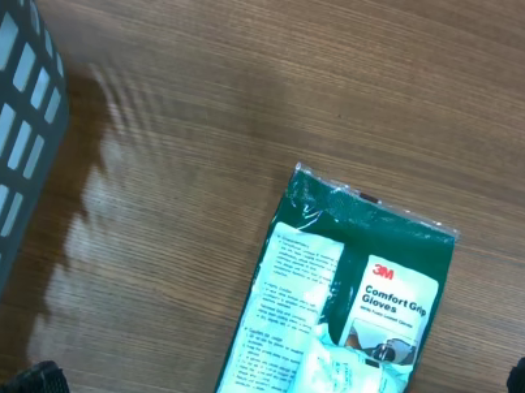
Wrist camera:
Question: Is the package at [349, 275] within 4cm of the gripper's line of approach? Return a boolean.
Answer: false

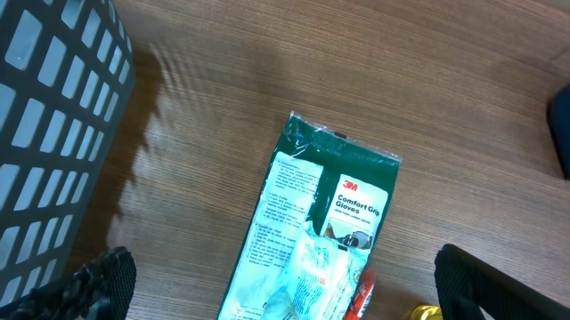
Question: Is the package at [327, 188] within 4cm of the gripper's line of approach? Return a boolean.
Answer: false

